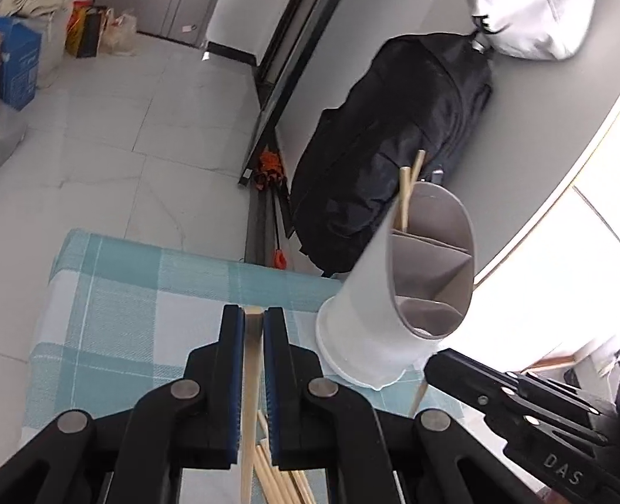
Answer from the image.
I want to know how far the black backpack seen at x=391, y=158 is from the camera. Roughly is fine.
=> 515 mm
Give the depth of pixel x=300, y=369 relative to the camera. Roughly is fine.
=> 88 mm
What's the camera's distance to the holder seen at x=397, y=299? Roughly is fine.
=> 291 mm
